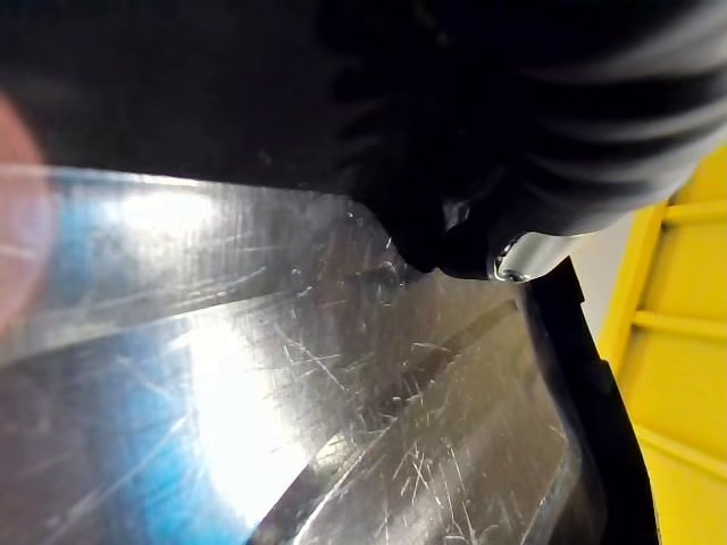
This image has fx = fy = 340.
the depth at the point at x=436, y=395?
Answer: Around 11.9 centimeters
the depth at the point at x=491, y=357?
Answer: Around 14.1 centimeters
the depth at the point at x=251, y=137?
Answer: Around 7.7 centimeters
